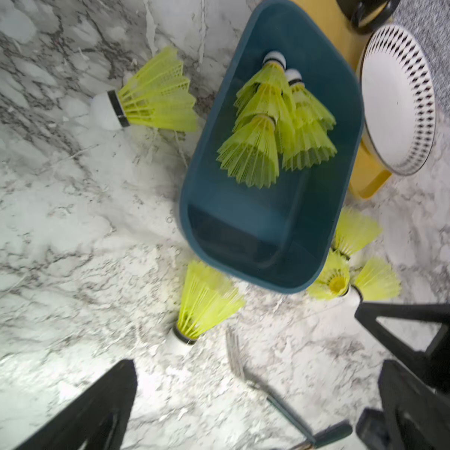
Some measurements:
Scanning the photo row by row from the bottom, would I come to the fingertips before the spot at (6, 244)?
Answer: yes
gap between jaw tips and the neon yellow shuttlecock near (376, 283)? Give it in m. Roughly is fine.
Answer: 0.33
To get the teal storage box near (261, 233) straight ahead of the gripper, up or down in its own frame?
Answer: down
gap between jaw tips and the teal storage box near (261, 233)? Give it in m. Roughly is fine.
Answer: 0.20
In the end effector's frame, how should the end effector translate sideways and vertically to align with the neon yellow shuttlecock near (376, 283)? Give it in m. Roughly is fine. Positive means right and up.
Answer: [0.18, -0.14]
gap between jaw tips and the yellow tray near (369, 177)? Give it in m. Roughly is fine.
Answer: 0.38
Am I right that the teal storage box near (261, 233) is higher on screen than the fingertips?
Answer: yes
